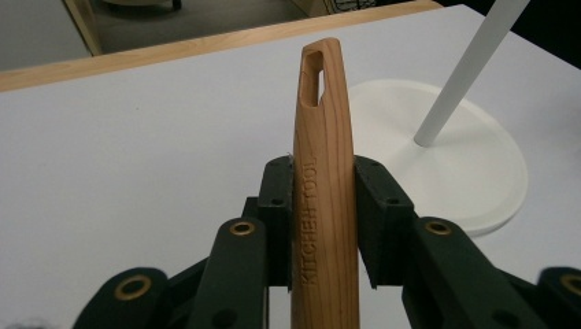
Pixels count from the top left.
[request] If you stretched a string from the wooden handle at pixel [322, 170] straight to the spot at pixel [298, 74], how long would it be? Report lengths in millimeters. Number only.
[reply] 315
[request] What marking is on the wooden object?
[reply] The engraved words "KITCHEN TOOL"
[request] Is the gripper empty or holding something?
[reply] Holding a wooden handle
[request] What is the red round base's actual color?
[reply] White
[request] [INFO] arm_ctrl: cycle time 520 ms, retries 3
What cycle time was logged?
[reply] 520 ms
